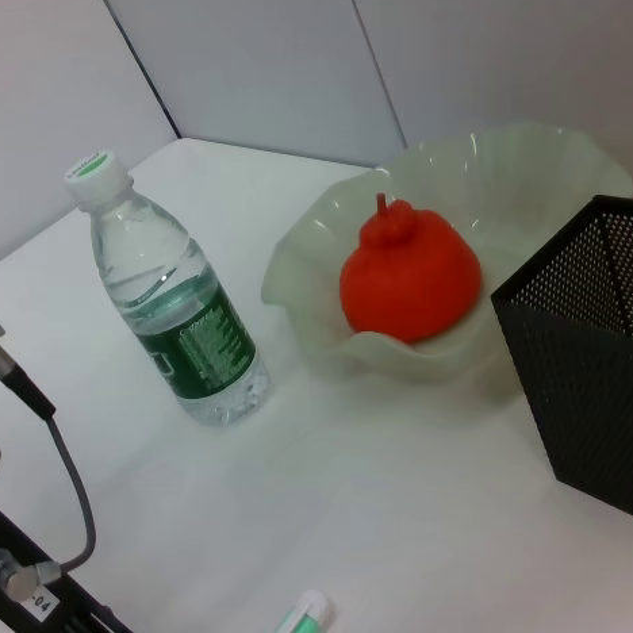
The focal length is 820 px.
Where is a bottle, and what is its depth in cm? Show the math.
Position in the image: (172, 310)
Edge pixels: (86, 157), (242, 418)
Size in pixels = √((242 - 86)² + (418 - 157)²) = 304 px
Actual size ≈ 17.8 cm
Depth = focal length · actual size / size in pixels = 820 · 17.8 / 304 = 48.0 cm
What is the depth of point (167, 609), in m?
0.410
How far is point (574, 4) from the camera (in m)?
0.448
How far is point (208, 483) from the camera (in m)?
0.468
